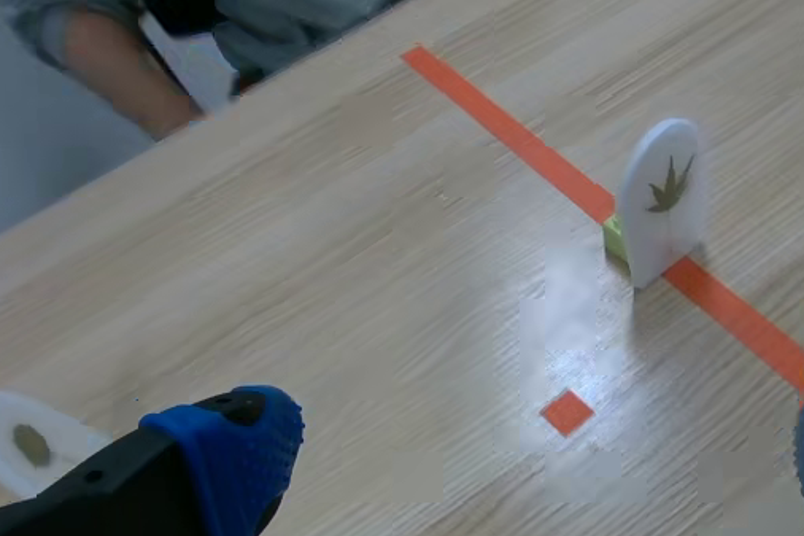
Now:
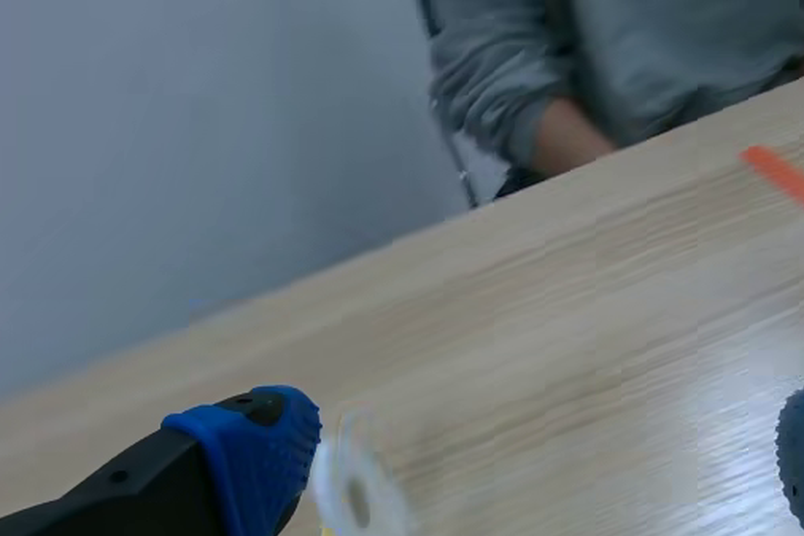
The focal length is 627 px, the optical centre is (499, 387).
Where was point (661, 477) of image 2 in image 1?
[331, 367]
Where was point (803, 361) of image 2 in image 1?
[444, 244]
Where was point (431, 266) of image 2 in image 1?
[118, 209]
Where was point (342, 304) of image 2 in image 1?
[30, 262]
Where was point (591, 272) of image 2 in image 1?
[270, 192]
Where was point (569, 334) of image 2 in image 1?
[251, 255]
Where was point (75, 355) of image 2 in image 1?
out of view
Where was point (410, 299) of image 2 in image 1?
[100, 246]
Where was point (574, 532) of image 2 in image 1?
hidden
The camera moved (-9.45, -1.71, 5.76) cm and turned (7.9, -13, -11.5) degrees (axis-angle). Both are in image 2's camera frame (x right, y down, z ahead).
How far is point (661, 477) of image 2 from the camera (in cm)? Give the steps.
Same point in image 1: (331, 367)
Lens distortion: small
With the camera's turn undone = (331, 367) rotated by (-7.9, 13, 11.5) degrees = (475, 435)
Shift in x = 475 - 661 = -186 px
Pixels from centre = 475 - 499 = -24 px
Depth = (focal length * move right - pixels from centre * move ahead) / shift = (627 * (-9.45) - (-24) * 5.76) / (-186) = (-5925.15 - (-138.24)) / (-186) = -5786.91 / (-186) = 31.1 cm
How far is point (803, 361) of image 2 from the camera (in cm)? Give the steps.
Same point in image 1: (444, 244)
Lens distortion: small
With the camera's turn undone = (444, 244) rotated by (-7.9, 13, 11.5) degrees = (607, 338)
Shift in x = 607 - 803 = -196 px
Pixels from centre = 607 - 499 = 108 px
Depth = (focal length * move right - pixels from centre * move ahead) / shift = (627 * (-9.45) - 108 * 5.76) / (-196) = (-5925.15 - 622.08) / (-196) = -6547.23 / (-196) = 33.4 cm
